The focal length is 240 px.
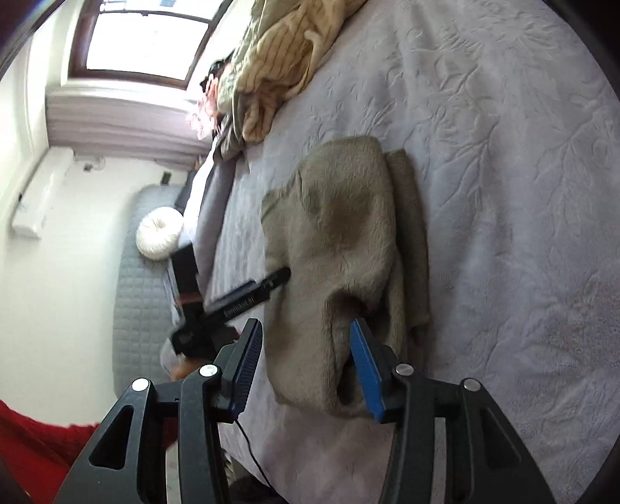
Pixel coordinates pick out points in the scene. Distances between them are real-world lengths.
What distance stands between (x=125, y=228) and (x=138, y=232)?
19.83 inches

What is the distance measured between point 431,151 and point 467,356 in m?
0.159

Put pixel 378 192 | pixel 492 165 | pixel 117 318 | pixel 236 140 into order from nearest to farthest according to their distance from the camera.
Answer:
pixel 492 165, pixel 378 192, pixel 236 140, pixel 117 318

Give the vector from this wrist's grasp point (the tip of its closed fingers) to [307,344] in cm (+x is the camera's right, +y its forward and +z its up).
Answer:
(0.1, 6.5, -3.1)

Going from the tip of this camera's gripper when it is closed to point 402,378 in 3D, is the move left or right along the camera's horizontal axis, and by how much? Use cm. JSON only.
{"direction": "right", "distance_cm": 3.2}

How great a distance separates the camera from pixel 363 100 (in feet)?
0.744

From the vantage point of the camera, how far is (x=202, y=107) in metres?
0.952

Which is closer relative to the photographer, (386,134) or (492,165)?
(492,165)

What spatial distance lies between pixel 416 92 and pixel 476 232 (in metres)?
0.152

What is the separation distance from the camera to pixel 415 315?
15.6cm

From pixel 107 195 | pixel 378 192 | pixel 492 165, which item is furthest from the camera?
pixel 107 195

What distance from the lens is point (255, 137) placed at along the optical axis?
0.493m

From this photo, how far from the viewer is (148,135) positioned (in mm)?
1578

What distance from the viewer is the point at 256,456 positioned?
334mm

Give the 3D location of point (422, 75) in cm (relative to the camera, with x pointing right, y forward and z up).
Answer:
(11.7, 15.9, 18.8)

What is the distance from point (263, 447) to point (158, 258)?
1415 mm

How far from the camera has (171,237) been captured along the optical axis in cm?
136.2

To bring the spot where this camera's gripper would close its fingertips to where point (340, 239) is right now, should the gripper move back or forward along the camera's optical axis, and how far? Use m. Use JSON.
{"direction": "forward", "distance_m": 0.071}

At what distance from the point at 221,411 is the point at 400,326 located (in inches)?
5.09

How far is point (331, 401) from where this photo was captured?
156mm

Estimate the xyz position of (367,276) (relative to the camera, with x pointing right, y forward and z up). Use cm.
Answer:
(4.5, 16.7, -0.9)

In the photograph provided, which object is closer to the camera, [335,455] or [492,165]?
[492,165]

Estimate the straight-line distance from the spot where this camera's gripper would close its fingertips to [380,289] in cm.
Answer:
6.5

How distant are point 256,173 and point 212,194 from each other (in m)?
0.278

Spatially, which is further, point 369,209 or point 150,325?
point 150,325

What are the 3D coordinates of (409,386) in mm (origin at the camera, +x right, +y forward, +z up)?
(34, 65, -40)

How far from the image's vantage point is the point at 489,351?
0.107m
